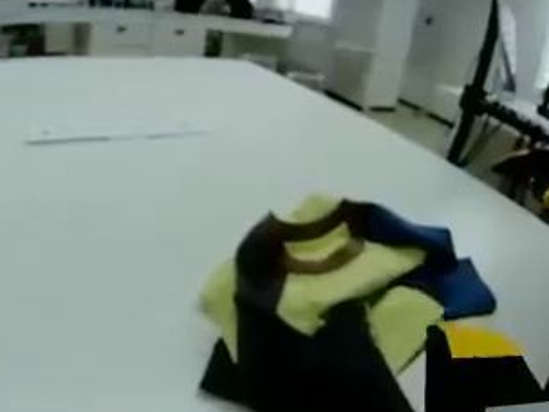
Can you tell how far the point at 65,89 is from the camera?
(A) 0.45 m (B) 0.65 m (C) 0.93 m (D) 0.31 m
Answer: B
Can you tell how far the point at 376,17 is from the camera?
(A) 7.96 m (B) 3.88 m (C) 1.89 m (D) 16.34 m
Answer: B
Can you tell how far the point at 29,206 is from the camera?
(A) 0.32 m (B) 0.66 m
Answer: A
Can you tell how far the point at 121,407 is from the camera?
(A) 0.12 m (B) 0.19 m
Answer: B
Can you tell how far the point at 394,85 is from the camera?
(A) 0.99 m (B) 4.40 m (C) 9.28 m (D) 2.09 m
Answer: B
Can you tell how far the point at 233,6 is from the camera?
(A) 8.66 m (B) 4.31 m (C) 2.14 m (D) 1.06 m
Answer: B
the camera and the point at 6,8 more than 0.9 m apart?
(A) No (B) Yes
Answer: B
distance from the point at 29,206 to the point at 121,407?
(A) 0.16 m (B) 0.23 m (C) 0.11 m
Answer: B
